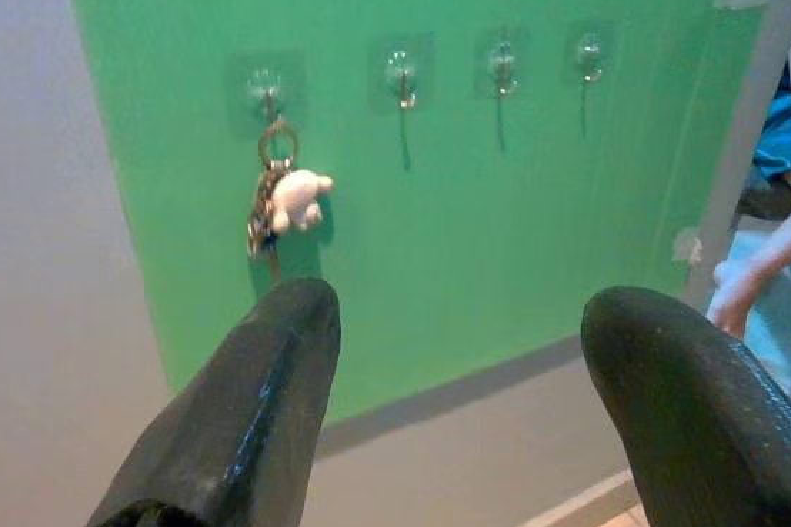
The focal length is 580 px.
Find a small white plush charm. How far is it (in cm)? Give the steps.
Pixel: (296, 207)
Opposite edges: (301, 170), (301, 229)
Size in the image = 229 − 170 = 59 px
Actual size ≈ 3.8 cm
Depth = focal length × actual size ÷ size in the image = 580 × 3.8 ÷ 59 = 37.4 cm
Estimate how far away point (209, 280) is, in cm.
38.4
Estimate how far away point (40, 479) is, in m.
0.397
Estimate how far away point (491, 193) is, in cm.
48.8
